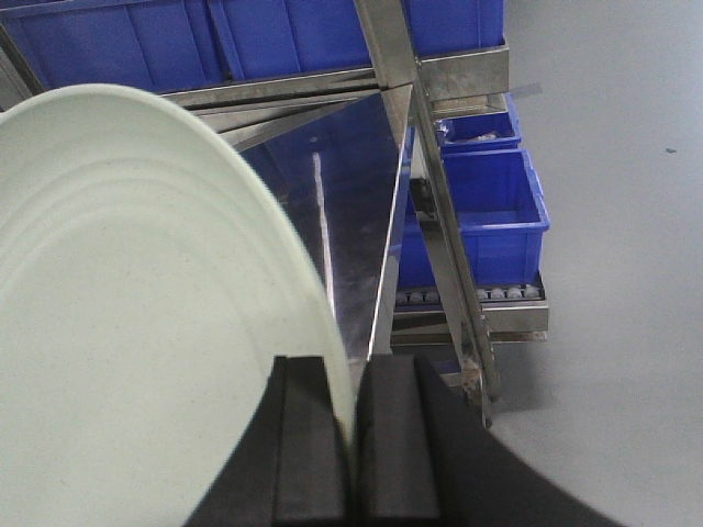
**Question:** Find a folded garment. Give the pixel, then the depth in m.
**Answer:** I can't see the folded garment here.

**Question:** Find the distance between the surface at [348, 318] and the camera. Tell me briefly.
**Answer:** It's 0.428 m away.

**Question:** Does the photo show a green plate?
**Answer:** Yes

